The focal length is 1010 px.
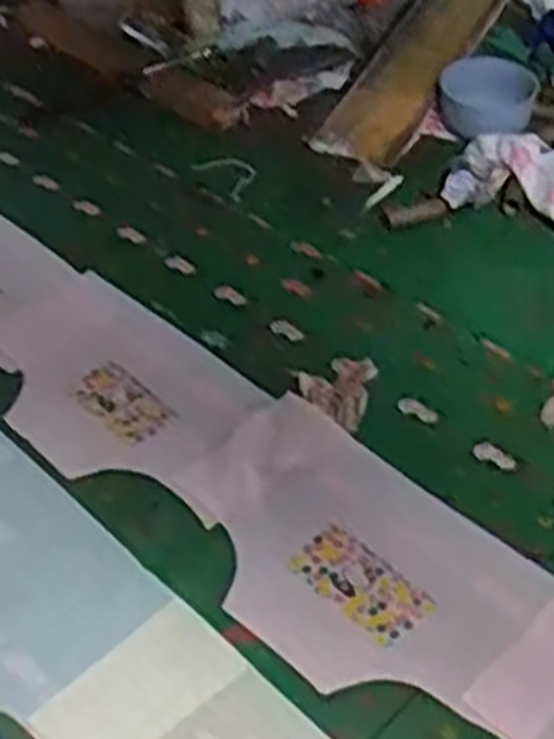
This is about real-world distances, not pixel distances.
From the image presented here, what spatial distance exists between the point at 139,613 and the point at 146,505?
3.69 inches

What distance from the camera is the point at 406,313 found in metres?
0.930

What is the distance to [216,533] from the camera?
0.740 m

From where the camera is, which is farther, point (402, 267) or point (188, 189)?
point (188, 189)

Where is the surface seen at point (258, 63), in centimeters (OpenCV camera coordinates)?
(-2.3, -38.5, 125.2)

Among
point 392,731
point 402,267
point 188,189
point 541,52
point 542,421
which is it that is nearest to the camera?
point 392,731

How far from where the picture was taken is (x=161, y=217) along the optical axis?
1.078 m

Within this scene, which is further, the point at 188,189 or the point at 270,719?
the point at 188,189

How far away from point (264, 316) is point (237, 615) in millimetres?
336

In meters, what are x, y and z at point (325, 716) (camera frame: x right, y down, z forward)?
(0.031, 0.216, 0.636)

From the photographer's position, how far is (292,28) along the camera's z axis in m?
1.275

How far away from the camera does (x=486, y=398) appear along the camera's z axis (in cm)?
83.4

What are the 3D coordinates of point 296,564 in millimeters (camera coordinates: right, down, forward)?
(14, 137, 715)

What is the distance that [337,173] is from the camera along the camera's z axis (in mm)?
1092

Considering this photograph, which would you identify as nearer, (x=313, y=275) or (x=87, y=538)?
(x=87, y=538)

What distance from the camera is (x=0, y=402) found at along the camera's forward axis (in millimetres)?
864

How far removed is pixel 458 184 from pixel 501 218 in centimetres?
5.9

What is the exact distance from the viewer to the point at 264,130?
1177 millimetres

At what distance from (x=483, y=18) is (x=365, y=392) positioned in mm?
613

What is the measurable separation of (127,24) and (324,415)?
97.8cm

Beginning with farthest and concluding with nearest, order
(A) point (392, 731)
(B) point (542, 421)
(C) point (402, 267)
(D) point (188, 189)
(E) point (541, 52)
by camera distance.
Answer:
(E) point (541, 52), (D) point (188, 189), (C) point (402, 267), (B) point (542, 421), (A) point (392, 731)

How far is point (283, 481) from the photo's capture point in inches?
30.12

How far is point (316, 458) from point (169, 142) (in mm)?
526
